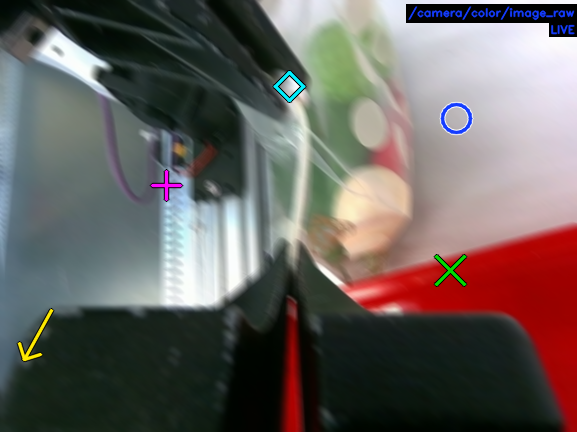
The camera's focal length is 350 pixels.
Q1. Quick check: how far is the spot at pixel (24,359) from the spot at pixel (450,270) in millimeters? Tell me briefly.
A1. Looks like 268mm.

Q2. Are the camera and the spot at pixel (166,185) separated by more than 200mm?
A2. yes

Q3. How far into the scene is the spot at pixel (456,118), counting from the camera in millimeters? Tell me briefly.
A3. Maybe 335mm.

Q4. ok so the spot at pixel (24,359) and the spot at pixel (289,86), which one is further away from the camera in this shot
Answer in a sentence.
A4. The spot at pixel (289,86), it's more distant.

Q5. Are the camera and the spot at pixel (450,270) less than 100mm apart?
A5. no

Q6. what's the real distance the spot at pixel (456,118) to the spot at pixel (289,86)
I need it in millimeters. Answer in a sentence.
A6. It's about 261mm.

